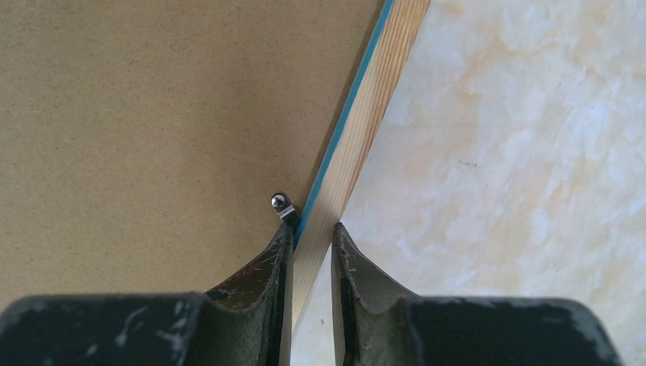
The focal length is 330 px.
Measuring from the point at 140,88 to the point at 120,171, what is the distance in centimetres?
3.5

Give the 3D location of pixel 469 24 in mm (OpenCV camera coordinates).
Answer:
(71, -78, 158)

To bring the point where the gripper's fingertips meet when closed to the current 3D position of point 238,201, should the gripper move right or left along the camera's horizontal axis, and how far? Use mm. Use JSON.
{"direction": "left", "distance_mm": 35}

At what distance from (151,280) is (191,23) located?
0.367ft

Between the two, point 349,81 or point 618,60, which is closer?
point 349,81

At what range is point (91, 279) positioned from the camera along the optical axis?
14.2cm

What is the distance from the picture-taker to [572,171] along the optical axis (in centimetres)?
20.2

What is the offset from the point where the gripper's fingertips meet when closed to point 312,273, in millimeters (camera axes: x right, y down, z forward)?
(-2, 25, 22)

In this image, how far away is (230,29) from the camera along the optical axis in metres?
0.132

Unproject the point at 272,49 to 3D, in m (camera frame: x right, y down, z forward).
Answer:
(-0.021, -0.057, 0.138)

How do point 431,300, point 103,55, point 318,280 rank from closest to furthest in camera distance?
1. point 431,300
2. point 103,55
3. point 318,280

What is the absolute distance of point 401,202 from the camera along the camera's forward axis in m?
0.176

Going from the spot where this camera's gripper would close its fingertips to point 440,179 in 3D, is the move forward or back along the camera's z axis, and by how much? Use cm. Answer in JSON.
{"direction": "forward", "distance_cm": 2.9}

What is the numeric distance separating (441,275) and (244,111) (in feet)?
0.481

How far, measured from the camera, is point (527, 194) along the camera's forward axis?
19.7 centimetres

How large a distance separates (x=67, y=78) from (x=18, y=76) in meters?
0.014

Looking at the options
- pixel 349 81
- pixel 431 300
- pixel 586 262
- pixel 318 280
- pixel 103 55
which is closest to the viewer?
pixel 431 300

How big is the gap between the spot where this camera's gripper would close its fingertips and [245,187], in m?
0.037

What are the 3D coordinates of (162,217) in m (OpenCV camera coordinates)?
(-0.070, 0.014, 0.143)

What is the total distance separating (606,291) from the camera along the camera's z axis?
24.4 centimetres

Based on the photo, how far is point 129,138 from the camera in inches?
5.20

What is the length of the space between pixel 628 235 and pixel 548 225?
0.079 m

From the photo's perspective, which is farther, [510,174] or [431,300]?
[510,174]

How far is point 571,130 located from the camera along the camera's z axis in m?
0.193

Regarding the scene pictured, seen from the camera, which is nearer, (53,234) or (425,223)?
(53,234)

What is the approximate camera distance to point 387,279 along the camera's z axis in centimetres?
8.7

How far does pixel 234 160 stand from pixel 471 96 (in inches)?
4.87
